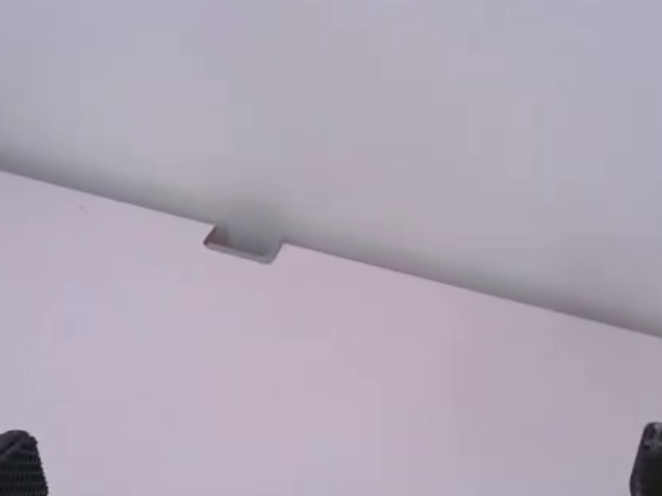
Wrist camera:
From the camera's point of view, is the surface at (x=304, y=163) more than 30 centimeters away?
Yes.
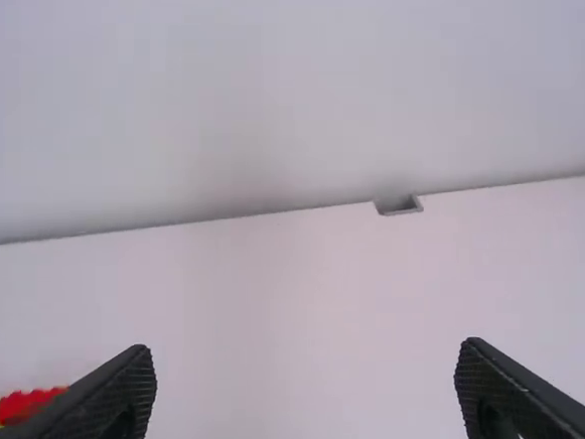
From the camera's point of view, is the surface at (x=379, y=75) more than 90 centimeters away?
No.
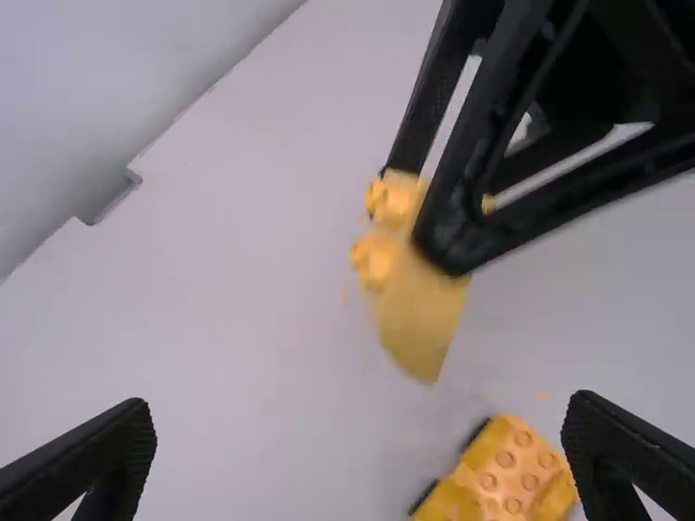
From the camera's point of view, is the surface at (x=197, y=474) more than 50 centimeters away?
No.
